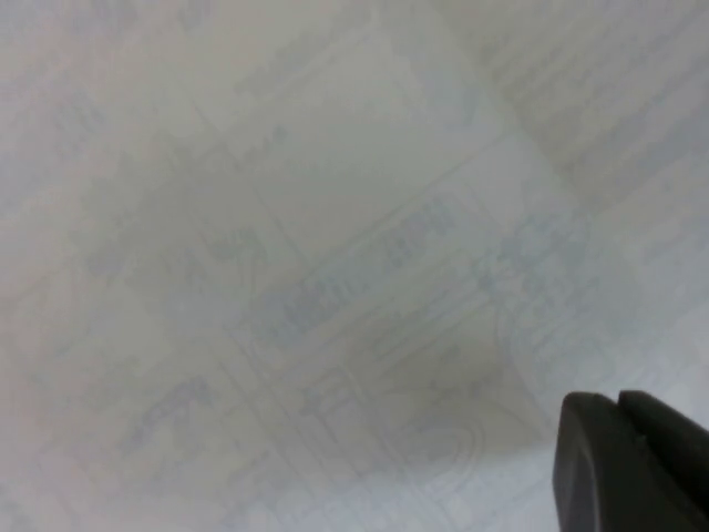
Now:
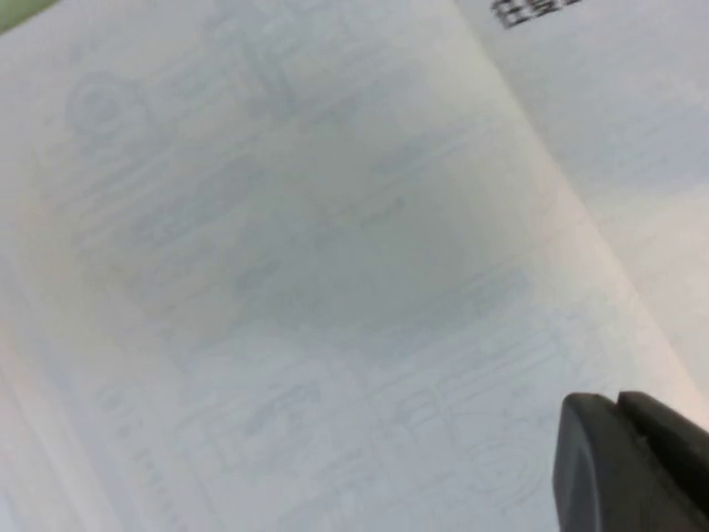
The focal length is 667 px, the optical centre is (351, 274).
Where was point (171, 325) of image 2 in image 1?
[67, 343]
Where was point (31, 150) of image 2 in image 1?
out of view
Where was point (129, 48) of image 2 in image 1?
out of view
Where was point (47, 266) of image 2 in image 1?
out of view
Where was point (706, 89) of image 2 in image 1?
out of view
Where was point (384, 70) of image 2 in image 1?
out of view
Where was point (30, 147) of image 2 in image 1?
out of view
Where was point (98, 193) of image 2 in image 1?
out of view
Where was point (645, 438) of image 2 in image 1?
on the gripper
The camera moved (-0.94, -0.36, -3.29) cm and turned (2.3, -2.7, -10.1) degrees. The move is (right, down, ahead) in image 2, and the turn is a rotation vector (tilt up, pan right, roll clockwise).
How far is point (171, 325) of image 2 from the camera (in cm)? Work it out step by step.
In image 1: (67, 343)
Lens distortion: small
Without the rotation = (67, 343) rotated by (-2.3, 2.7, 10.1) degrees = (93, 321)
Parallax in x = 93 - 171 = -78 px
Pixels from centre = 93 - 351 = -258 px
Depth = (focal length · move right - pixels from centre · move ahead) / parallax = (667 · (-0.94) - (-258) · (-3.29)) / (-78) = (-626.98 - 848.82) / (-78) = -1475.8 / (-78) = 18.9 cm
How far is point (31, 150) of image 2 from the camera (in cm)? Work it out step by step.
In image 1: out of view, so can't triangulate
Estimated depth ≈ 20.3 cm
